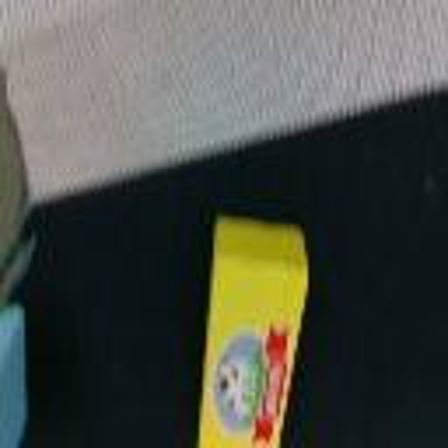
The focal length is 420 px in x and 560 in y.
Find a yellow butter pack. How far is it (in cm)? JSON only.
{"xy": [260, 334], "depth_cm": 16.6}
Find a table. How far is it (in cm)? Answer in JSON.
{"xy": [376, 264], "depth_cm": 17.7}
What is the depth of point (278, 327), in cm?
16.5
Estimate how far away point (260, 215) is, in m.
0.169
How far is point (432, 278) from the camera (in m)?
0.179
